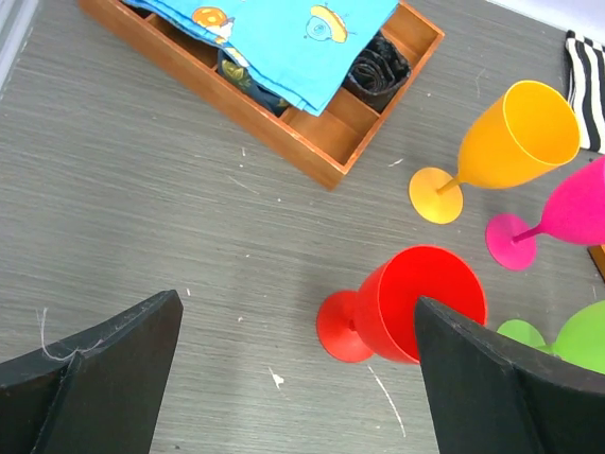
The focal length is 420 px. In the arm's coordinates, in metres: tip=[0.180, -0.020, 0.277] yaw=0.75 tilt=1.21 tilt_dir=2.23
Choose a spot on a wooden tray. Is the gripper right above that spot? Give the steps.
Wooden tray: at (298, 138)
Where the gripper would land: (229, 357)
Offset right in the image: about 0.051 m
Offset up in the image: about 0.218 m
Image right, in the arm's axes = (cos(yaw), sin(yaw)) = (cos(0.75), sin(0.75)) = (0.732, 0.682)
Image up, in the arm's axes = (-sin(yaw), cos(yaw)) = (-0.682, 0.732)
Move = offset right * image right + offset up * image up = 0.051 * (0.732, 0.682) + 0.218 * (-0.682, 0.732) = (-0.111, 0.194) m
Goal = tip + move = (0.180, -0.020) + (-0.111, 0.194) = (0.069, 0.174) m
Length of the move = sqrt((-0.111)^2 + 0.194^2) = 0.224 m
Lined up (within 0.02 m)? 0.224 >= 0.02, so no
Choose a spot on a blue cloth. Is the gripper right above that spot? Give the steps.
Blue cloth: at (298, 47)
Where the gripper would land: (229, 357)
Offset right in the image: about 0.043 m
Offset up in the image: about 0.312 m
Image right, in the arm's axes = (cos(yaw), sin(yaw)) = (cos(0.75), sin(0.75)) = (0.732, 0.682)
Image up, in the arm's axes = (-sin(yaw), cos(yaw)) = (-0.682, 0.732)
Move = offset right * image right + offset up * image up = 0.043 * (0.732, 0.682) + 0.312 * (-0.682, 0.732) = (-0.181, 0.258) m
Goal = tip + move = (0.180, -0.020) + (-0.181, 0.258) = (-0.001, 0.238) m
Length of the move = sqrt((-0.181)^2 + 0.258^2) = 0.315 m
Lined up (within 0.02 m)? 0.315 >= 0.02, so no
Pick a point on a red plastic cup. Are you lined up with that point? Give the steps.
Red plastic cup: at (364, 322)
Where the gripper would land: (229, 357)
Offset right in the image: about 0.084 m
Offset up in the image: about 0.019 m
Image right, in the arm's axes = (cos(yaw), sin(yaw)) = (cos(0.75), sin(0.75)) = (0.732, 0.682)
Image up, in the arm's axes = (-sin(yaw), cos(yaw)) = (-0.682, 0.732)
Move = offset right * image right + offset up * image up = 0.084 * (0.732, 0.682) + 0.019 * (-0.682, 0.732) = (0.049, 0.071) m
Goal = tip + move = (0.180, -0.020) + (0.049, 0.071) = (0.229, 0.051) m
Length of the move = sqrt(0.049^2 + 0.071^2) = 0.086 m
Lined up (within 0.02 m)? 0.086 >= 0.02, so no
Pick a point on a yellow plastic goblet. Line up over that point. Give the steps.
Yellow plastic goblet: at (518, 117)
Where the gripper would land: (229, 357)
Offset right in the image: about 0.250 m
Offset up in the image: about 0.225 m
Image right, in the arm's axes = (cos(yaw), sin(yaw)) = (cos(0.75), sin(0.75)) = (0.732, 0.682)
Image up, in the arm's axes = (-sin(yaw), cos(yaw)) = (-0.682, 0.732)
Move = offset right * image right + offset up * image up = 0.250 * (0.732, 0.682) + 0.225 * (-0.682, 0.732) = (0.030, 0.335) m
Goal = tip + move = (0.180, -0.020) + (0.030, 0.335) = (0.210, 0.315) m
Length of the move = sqrt(0.030^2 + 0.335^2) = 0.336 m
Lined up already (within 0.02 m)? 0.336 >= 0.02, so no
